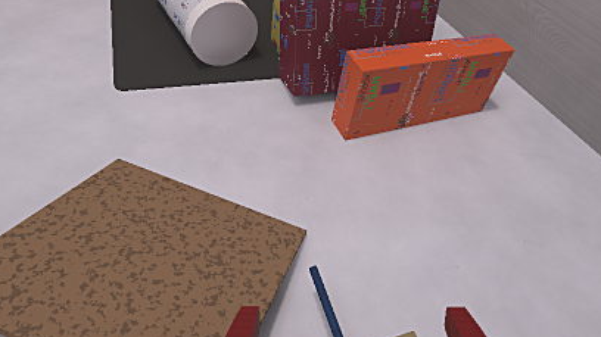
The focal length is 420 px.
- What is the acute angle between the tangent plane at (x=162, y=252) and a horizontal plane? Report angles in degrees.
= 15
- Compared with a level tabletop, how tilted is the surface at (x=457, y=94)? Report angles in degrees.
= 90
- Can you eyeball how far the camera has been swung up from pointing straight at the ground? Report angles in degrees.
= 43
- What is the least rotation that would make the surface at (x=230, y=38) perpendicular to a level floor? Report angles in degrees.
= 0
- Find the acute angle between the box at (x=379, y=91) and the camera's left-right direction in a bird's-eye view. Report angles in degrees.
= 23
